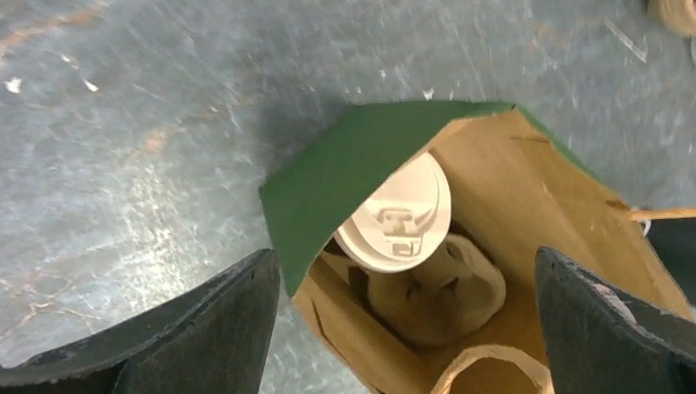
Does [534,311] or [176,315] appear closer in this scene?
[176,315]

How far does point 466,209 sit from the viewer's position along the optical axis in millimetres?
369

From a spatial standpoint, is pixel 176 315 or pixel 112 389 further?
pixel 176 315

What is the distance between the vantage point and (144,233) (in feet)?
1.366

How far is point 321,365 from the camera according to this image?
468 millimetres

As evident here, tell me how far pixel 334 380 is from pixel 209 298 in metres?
0.397

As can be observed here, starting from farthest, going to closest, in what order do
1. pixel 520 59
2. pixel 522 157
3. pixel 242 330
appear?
pixel 520 59
pixel 522 157
pixel 242 330

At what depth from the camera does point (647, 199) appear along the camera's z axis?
52.6 centimetres

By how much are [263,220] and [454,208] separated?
0.162 m

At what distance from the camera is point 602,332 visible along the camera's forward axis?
0.089 m

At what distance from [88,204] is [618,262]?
14.64 inches

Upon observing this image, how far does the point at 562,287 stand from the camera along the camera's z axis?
113 millimetres

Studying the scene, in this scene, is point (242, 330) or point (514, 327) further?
point (514, 327)

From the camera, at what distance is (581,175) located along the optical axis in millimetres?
213

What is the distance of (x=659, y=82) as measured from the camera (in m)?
0.508

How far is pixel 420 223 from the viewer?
32.3 cm

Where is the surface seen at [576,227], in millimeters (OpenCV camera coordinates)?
(121, 16, 252)

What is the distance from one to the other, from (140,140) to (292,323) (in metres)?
0.197

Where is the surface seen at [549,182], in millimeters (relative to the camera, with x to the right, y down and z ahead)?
(101, -7, 241)

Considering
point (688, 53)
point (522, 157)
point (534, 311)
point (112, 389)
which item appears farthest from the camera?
point (688, 53)

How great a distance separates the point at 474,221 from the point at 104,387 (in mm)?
332

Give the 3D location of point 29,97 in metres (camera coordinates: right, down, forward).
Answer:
(-0.225, -0.071, 0.386)

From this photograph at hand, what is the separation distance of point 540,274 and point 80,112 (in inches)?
14.54
